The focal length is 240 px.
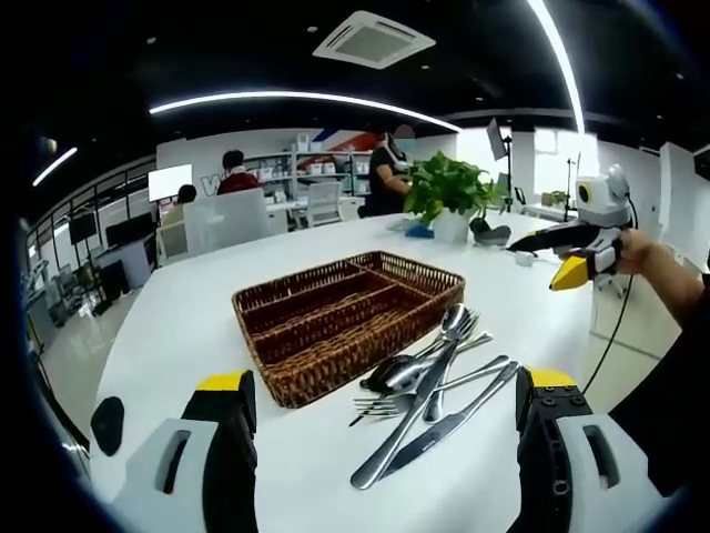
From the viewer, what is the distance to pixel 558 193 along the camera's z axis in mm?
2876

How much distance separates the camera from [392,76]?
8.441 ft

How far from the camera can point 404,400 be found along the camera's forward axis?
0.228 metres

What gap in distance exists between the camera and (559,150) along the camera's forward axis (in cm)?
297.5

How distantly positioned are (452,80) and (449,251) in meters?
3.535

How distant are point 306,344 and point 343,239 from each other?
65.1 cm

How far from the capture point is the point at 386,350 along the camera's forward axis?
0.286 metres

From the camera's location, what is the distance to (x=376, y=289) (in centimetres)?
43.8

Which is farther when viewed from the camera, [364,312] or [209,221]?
[209,221]

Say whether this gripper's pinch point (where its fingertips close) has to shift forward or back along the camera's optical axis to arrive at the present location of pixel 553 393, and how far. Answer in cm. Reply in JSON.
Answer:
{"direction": "back", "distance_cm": 5.8}

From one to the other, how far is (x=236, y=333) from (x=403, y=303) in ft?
0.960

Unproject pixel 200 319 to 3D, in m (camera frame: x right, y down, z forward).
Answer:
(-0.356, 0.094, 0.370)

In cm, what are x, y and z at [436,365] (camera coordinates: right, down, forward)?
(7.4, 11.4, 26.4)

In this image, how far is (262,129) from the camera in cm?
342.6

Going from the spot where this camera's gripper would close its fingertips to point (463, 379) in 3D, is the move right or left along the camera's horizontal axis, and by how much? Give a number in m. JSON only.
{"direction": "right", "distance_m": 0.107}

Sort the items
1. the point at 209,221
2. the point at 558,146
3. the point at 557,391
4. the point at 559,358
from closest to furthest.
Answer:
the point at 557,391, the point at 559,358, the point at 209,221, the point at 558,146

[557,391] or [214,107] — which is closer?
[557,391]

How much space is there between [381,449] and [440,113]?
5324mm

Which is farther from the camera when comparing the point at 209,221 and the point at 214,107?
the point at 214,107

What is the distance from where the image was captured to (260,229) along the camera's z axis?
1.058m

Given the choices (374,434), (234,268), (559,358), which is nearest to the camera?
(374,434)

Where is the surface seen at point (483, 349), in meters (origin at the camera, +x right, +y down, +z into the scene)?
(0.152, 0.108, 0.297)

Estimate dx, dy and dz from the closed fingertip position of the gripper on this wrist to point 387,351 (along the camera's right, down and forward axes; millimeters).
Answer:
(18, 50, 164)

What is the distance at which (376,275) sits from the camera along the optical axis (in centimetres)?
43.3

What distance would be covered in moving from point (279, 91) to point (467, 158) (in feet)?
12.920

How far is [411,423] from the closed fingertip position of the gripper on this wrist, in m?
0.131

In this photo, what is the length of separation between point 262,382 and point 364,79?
3.926 m
